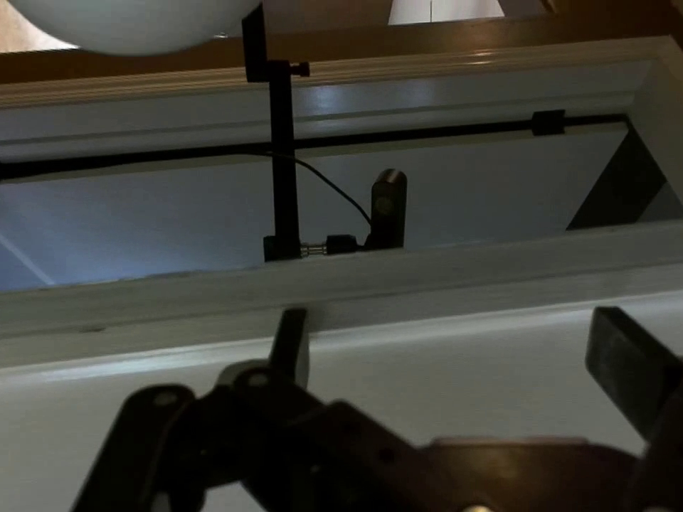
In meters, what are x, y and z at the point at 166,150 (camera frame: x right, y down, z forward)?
(-0.454, -0.275, 1.373)

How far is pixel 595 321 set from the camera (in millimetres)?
153

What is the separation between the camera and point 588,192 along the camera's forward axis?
173.1cm

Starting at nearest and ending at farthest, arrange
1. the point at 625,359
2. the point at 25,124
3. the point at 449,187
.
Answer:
the point at 625,359 < the point at 25,124 < the point at 449,187

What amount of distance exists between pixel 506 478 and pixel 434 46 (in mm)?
1422

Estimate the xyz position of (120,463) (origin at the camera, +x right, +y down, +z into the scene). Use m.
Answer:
(-0.038, 0.036, 0.090)

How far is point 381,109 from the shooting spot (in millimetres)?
1375

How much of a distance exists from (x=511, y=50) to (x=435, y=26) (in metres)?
0.215

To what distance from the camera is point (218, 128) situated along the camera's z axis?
53.06 inches

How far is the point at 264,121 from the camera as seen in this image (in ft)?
4.437

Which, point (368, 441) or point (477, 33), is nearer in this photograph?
point (368, 441)

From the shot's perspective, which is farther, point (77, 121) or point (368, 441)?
point (77, 121)

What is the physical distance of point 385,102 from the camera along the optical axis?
136.0 centimetres

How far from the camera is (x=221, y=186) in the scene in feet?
4.845

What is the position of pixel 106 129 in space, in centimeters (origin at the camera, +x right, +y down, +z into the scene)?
(-57.7, -31.1, 130.0)

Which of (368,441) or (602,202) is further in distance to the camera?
(602,202)

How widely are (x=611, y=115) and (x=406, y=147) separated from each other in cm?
61.4

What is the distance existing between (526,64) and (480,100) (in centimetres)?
14.2

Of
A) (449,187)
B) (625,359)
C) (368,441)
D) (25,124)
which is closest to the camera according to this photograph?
(368,441)

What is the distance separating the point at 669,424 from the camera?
90 millimetres

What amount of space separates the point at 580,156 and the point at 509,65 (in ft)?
1.427

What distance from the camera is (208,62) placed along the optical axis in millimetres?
1325

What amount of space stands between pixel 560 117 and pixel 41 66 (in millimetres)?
1383
